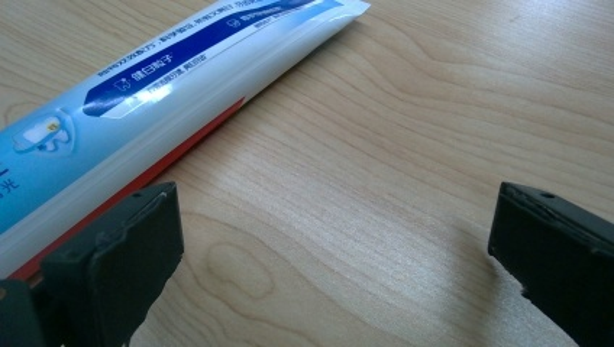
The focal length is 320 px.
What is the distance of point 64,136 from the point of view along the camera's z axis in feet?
0.300

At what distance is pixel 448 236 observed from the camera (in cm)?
10.6

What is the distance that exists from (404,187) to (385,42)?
7.6 centimetres

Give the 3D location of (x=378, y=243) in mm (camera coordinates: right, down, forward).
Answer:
(24, 24, 106)

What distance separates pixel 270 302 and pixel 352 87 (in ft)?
0.304

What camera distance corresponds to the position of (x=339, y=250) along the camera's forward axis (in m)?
0.105

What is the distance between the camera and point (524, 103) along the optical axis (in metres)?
0.129

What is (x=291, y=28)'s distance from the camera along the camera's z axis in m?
0.130

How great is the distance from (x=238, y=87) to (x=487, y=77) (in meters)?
0.106

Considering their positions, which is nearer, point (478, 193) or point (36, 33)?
point (478, 193)

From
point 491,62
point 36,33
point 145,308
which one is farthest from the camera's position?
point 36,33

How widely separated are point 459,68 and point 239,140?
10.2 centimetres

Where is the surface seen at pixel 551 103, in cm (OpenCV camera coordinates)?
(10.0, -2.9, 12.8)

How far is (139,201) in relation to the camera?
0.244ft

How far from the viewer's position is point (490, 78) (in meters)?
0.136

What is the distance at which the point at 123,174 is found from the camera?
101 millimetres

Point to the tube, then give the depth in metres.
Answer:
(167, 80), 0.105 metres

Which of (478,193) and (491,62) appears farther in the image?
(491,62)
